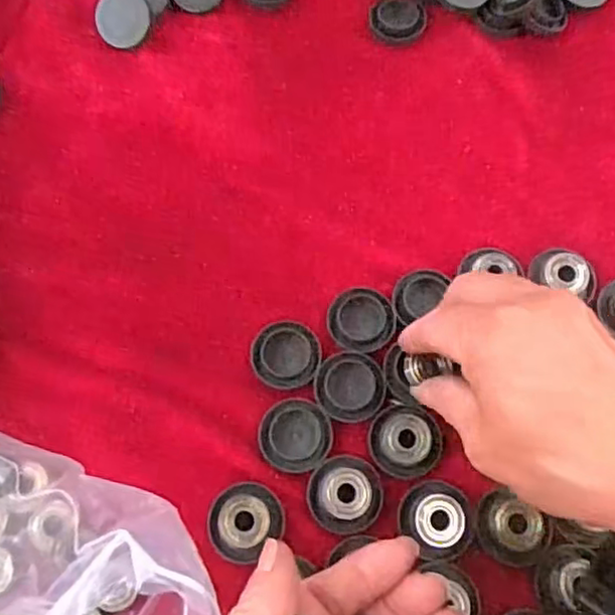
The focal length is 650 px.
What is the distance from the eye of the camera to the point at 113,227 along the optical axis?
1.146 ft

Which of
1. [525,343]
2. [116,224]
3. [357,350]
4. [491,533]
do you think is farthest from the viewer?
[116,224]

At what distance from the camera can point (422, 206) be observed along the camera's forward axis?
34.9 cm

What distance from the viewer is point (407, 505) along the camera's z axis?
0.288 metres

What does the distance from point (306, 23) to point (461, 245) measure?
0.539 feet

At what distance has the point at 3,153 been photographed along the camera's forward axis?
13.92 inches

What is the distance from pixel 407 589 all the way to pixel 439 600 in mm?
11

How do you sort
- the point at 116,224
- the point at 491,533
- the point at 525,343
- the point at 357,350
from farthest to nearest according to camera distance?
the point at 116,224 → the point at 357,350 → the point at 491,533 → the point at 525,343

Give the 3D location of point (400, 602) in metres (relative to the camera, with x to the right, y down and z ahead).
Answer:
(0.032, 0.102, 0.226)

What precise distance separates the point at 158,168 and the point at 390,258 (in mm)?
136

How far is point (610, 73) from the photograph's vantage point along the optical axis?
1.238 feet

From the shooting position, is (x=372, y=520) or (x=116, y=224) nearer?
(x=372, y=520)

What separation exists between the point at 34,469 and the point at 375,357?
0.162 m

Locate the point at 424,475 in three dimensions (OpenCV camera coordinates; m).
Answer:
(0.052, 0.074, 0.290)

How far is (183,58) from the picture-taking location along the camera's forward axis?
1.238 feet

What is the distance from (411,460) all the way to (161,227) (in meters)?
0.177

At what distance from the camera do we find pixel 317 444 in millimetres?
301

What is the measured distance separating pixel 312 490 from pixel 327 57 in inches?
9.59

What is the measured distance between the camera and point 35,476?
0.958 feet

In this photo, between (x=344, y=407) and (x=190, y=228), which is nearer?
(x=344, y=407)

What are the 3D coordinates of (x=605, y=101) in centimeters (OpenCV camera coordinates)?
(17.0, -11.8, 37.1)

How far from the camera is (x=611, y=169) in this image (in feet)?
1.168

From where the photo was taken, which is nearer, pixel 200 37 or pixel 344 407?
pixel 344 407
